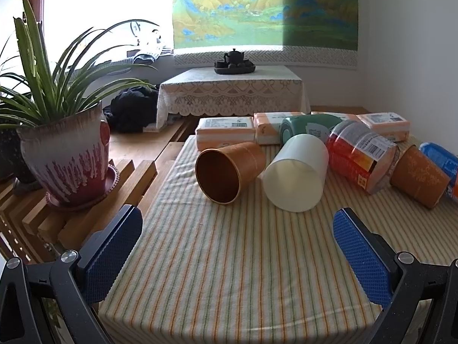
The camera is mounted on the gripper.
Question: After rotating this photo by 180 degrees, is the potted plant located at (61, 126) to the left or right of the green canister located at (317, 125)?
Answer: Right.

Question: Would the plain brown cup located at (416, 174) appear on the right or left if this photo were shown unmirrored?
Answer: Right.

Question: If the plain brown cup located at (416, 174) were slid straight up to the top edge of the photo, would it still be in the left half?
Answer: No.

Question: A robot computes the horizontal offset from the green canister located at (317, 125) to the potted plant located at (61, 126) in image pixels, with x increasing rightward. Is that offset positive or negative?
Answer: Negative.

Question: If the camera moved only as far as the plain brown cup located at (416, 174) is away, would it still fall short of the green canister located at (317, 125)?
Answer: Yes.

